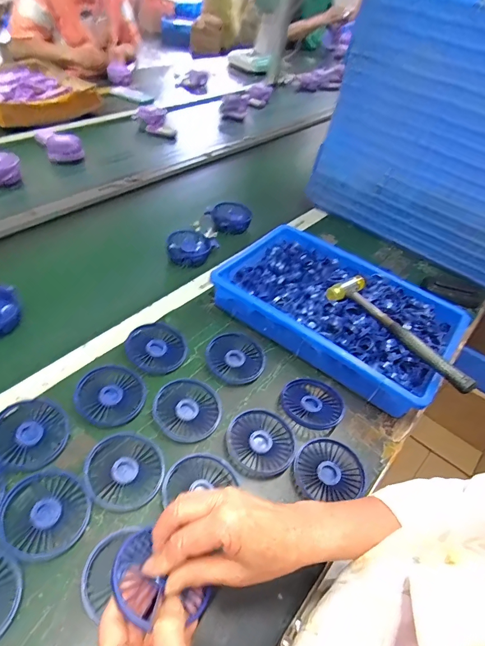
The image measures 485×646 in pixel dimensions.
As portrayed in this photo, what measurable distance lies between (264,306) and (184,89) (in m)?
1.32

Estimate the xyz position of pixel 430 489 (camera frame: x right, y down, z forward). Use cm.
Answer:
(18.0, 16.3, 34.6)

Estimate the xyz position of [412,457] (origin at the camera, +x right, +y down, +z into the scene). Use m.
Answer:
(0.441, 0.359, 0.946)

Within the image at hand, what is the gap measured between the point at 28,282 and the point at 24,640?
733mm

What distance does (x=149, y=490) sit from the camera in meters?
0.39

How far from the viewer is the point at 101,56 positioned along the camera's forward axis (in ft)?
4.47

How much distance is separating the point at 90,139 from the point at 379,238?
922mm

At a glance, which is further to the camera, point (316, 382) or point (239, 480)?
point (316, 382)

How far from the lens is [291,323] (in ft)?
1.81

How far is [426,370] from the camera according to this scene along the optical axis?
53.5 cm

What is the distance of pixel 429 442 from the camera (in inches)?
37.37

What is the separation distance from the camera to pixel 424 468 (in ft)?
3.05

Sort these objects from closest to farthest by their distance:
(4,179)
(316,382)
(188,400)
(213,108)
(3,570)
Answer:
1. (3,570)
2. (188,400)
3. (316,382)
4. (4,179)
5. (213,108)

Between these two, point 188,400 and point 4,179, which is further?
point 4,179

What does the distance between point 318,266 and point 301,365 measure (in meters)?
0.22

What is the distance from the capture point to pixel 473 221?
0.78 meters

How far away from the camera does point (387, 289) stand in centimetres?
62.2

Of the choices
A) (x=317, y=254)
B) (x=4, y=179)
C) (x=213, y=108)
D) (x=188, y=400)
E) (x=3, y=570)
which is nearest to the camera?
(x=3, y=570)

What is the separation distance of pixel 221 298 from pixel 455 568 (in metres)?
0.45

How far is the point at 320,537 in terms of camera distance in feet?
0.96

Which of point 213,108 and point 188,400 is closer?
point 188,400

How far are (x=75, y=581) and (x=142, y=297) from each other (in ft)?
2.52

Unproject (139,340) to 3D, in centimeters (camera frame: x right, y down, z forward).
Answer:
(-15.3, 3.0, 53.1)
